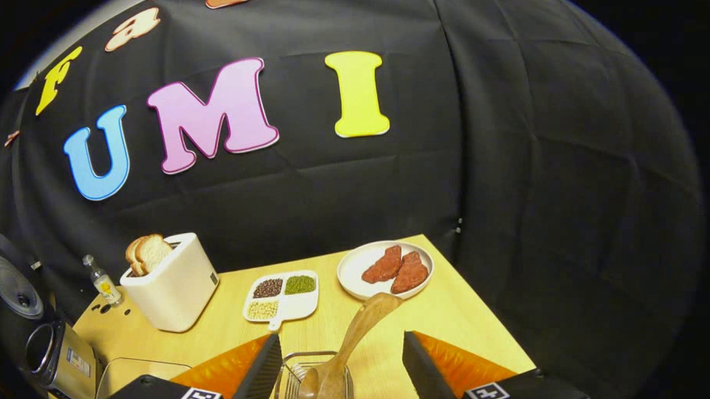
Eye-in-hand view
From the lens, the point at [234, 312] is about 428 millimetres away.
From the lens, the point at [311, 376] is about 200 millimetres away.
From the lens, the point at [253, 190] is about 646 millimetres away.
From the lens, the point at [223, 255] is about 663 millimetres away.
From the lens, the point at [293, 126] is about 636 millimetres away.
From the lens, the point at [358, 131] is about 689 millimetres away.
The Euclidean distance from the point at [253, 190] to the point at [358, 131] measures 348 millimetres.
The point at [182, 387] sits 48 millimetres from the camera.
